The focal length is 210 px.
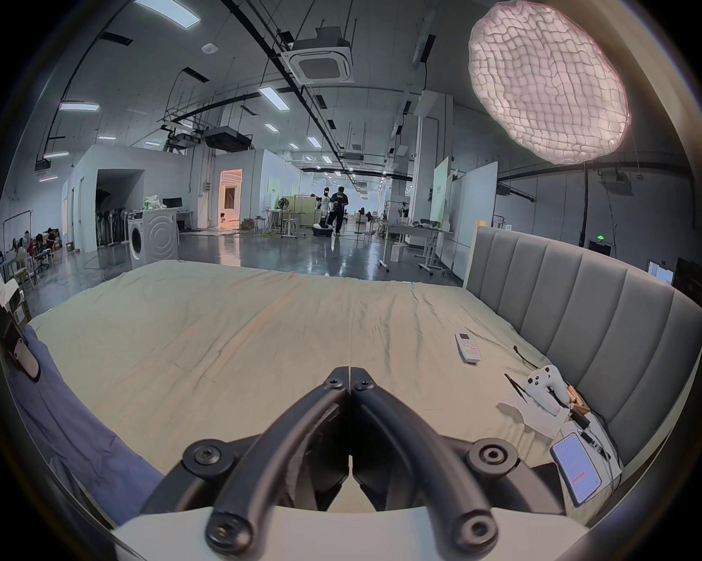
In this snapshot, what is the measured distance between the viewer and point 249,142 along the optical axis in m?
5.63

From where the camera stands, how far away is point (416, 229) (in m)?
3.08

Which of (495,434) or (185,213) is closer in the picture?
(495,434)

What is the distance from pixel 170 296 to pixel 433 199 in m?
4.50

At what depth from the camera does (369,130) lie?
248.42 inches

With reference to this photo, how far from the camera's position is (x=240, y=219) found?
20.986 ft

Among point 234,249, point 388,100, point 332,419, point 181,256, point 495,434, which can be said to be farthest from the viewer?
point 388,100

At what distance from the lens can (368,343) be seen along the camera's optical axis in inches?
20.34

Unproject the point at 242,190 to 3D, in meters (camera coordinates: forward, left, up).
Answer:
(6.133, 3.764, 3.128)

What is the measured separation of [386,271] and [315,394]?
3100 millimetres

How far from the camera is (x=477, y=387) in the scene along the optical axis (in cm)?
36.4

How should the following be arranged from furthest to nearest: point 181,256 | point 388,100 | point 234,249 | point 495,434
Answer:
point 388,100 → point 234,249 → point 181,256 → point 495,434

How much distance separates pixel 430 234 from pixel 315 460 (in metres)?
3.49

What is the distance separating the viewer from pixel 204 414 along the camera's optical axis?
0.793 feet

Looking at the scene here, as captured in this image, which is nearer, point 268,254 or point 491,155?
point 268,254

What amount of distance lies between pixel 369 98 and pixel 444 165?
3.85 meters

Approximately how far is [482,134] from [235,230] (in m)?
9.03

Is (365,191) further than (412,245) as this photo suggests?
Yes

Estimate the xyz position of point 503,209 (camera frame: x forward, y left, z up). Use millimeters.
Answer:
(6651, -6173, 2912)

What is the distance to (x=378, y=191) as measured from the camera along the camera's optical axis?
6617 mm

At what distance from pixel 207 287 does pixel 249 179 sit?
6945mm

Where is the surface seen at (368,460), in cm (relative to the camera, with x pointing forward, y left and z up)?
(6.7, -0.7, -7.7)

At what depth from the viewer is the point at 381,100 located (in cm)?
477.3
